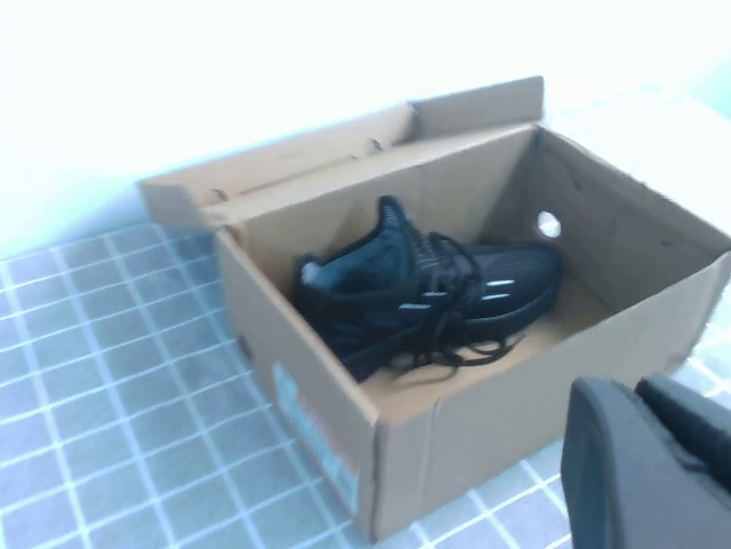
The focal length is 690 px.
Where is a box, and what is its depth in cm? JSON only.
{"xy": [471, 159], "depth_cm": 59.4}
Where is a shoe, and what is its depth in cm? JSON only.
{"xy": [425, 296], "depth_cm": 52.6}
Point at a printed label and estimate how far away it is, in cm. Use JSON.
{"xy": [336, 463], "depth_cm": 45.3}
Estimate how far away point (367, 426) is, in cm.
37.8
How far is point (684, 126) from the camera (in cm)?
89.4
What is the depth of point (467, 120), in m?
0.696
